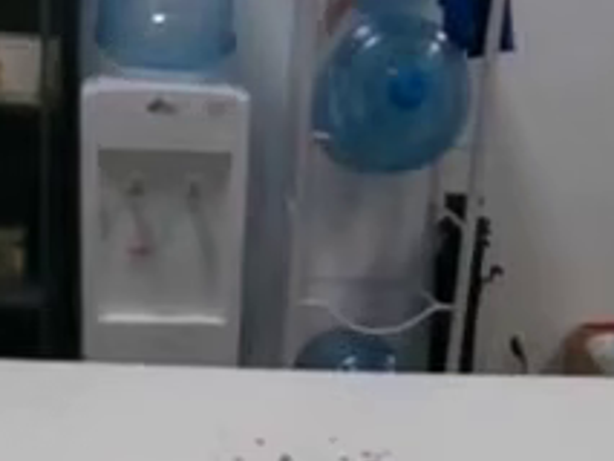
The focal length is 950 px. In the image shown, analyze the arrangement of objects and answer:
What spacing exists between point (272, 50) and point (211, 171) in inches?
17.38

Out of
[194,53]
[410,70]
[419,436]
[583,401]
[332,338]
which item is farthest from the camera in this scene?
[332,338]

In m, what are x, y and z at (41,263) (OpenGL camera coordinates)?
(-0.557, -0.073, -1.979)

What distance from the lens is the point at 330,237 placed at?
7.106ft

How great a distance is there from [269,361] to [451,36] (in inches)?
30.16

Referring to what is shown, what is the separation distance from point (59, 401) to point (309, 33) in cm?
120.8

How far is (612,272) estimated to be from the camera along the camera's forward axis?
2.269 m

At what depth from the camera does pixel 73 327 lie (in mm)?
1856

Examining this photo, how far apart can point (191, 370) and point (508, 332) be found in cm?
168.0

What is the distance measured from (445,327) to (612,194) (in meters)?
0.589

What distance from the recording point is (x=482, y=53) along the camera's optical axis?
174.3 centimetres

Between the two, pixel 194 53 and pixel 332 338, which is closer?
pixel 194 53

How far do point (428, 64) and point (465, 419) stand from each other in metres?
1.082

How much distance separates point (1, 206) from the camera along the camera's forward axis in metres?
1.995

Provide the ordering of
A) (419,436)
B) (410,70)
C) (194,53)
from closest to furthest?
(419,436) → (410,70) → (194,53)

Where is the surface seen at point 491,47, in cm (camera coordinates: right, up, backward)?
(32.9, 32.1, -173.3)

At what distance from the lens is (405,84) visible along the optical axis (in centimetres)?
161.8

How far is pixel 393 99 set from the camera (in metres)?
1.627

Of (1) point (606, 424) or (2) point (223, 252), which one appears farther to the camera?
(2) point (223, 252)

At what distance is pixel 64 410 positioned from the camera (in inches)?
24.49

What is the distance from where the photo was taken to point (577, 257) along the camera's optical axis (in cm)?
225.0

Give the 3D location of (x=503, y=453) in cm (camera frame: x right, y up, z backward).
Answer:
(12.8, -14.6, -60.5)

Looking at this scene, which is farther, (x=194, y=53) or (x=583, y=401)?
(x=194, y=53)
